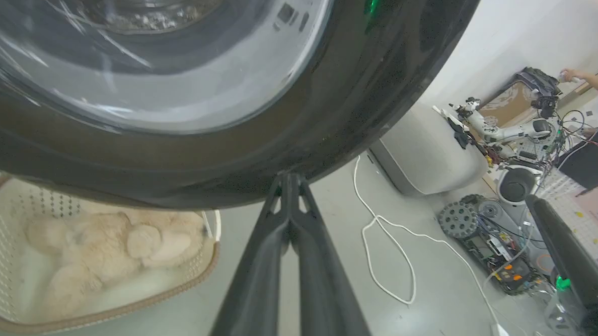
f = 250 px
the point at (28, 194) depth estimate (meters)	0.35
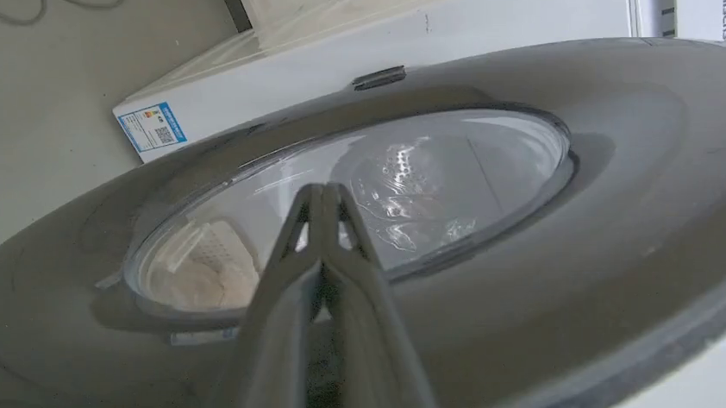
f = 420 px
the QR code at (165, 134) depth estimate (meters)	0.64
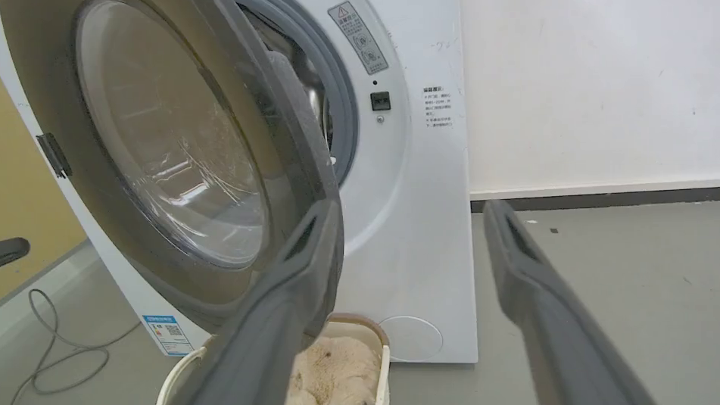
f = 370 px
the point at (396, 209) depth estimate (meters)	0.49
